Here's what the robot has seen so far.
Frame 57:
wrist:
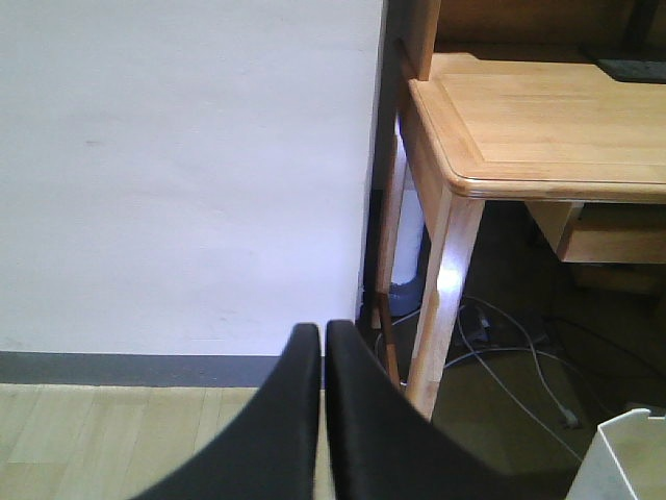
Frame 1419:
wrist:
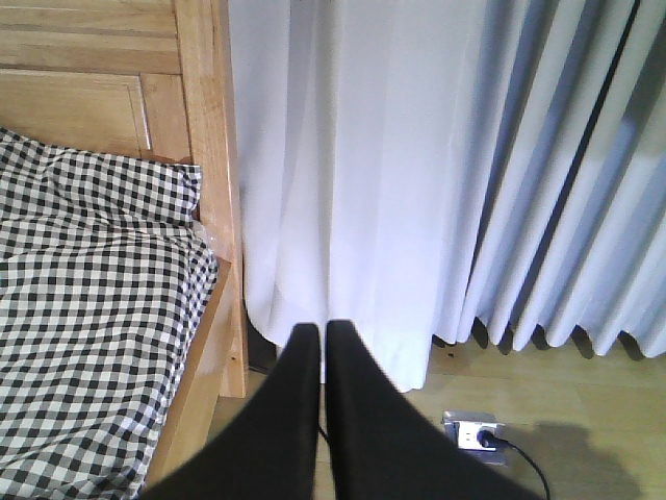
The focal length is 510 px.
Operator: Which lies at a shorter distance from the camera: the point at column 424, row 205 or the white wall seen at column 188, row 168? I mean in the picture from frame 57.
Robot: The point at column 424, row 205.
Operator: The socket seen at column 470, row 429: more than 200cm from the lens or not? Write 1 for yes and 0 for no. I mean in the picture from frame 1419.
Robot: 0
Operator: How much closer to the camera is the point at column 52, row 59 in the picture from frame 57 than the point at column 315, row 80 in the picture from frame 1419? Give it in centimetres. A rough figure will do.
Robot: 12cm.
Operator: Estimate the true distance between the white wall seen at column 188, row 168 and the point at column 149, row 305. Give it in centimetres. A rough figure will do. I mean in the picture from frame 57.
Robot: 34cm.
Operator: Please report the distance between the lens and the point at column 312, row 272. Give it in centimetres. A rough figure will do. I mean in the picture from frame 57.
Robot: 101cm.
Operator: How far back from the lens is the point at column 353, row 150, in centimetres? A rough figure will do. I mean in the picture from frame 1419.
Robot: 90cm.
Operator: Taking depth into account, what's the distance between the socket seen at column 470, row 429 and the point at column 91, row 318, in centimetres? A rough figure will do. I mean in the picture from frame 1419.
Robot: 84cm.
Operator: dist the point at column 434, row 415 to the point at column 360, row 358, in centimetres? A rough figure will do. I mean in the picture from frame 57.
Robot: 120cm.
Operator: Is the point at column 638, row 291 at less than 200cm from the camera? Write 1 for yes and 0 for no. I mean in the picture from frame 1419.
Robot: 1
